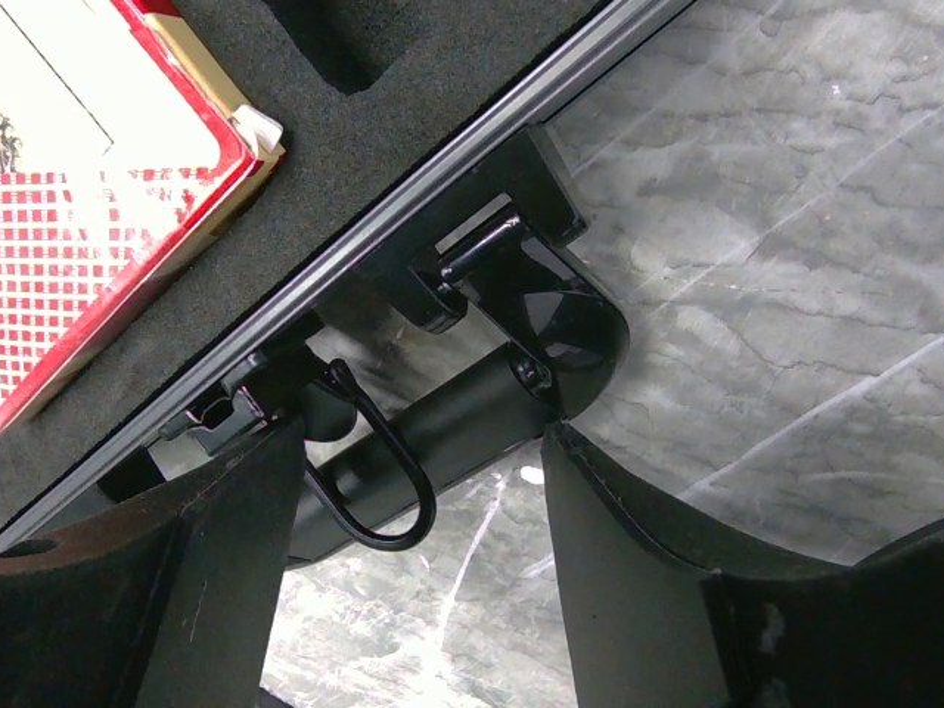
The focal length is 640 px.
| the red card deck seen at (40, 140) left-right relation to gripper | left |
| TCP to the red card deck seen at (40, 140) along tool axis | 0.01 metres |
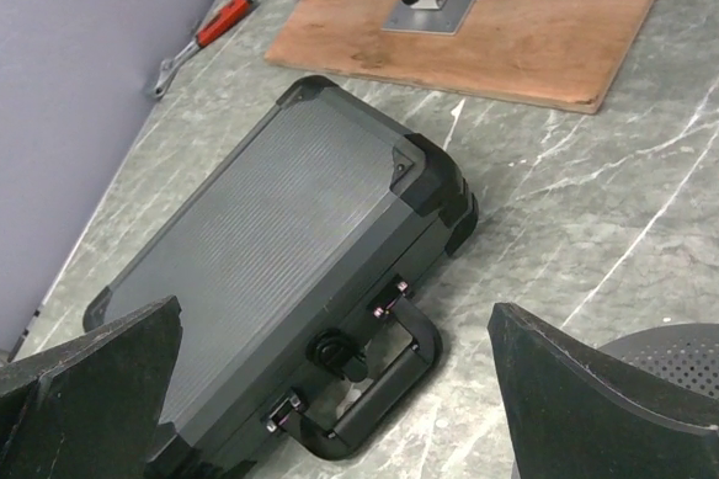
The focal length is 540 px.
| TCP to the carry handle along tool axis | 0.07 metres |
